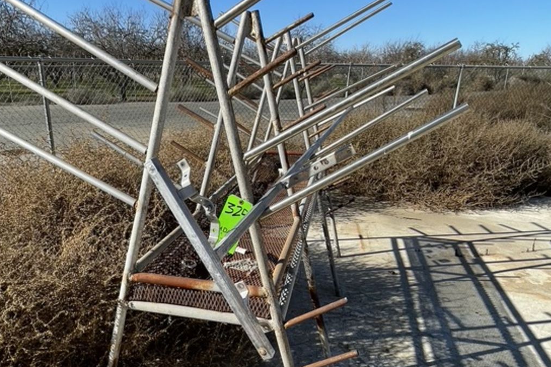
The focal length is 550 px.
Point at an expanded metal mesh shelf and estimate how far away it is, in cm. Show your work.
Position in the image: (235, 267)
Edges: (131, 300), (310, 223)
Size in pixels = sqrt((310 - 131)**2 + (300 - 223)**2) = 195 px
Actual size ~ 81.8 cm
Depth = focal length * actual size / size in pixels = 550 * 81.8 / 195 = 230.7 cm
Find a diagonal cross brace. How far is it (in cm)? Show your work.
Position in the image: (207, 258)
Edges: (149, 160), (270, 357)
Size in pixels = sqrt((270 - 149)**2 + (357 - 160)**2) = 231 px
Actual size ~ 68.0 cm
Depth = focal length * actual size / size in pixels = 550 * 68.0 / 231 = 161.9 cm
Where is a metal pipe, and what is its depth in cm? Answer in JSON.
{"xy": [255, 240], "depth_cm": 176.1}
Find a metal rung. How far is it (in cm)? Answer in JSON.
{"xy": [63, 165], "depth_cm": 204.2}
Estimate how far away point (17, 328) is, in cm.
199.4
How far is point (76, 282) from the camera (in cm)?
224.5
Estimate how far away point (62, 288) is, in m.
2.156
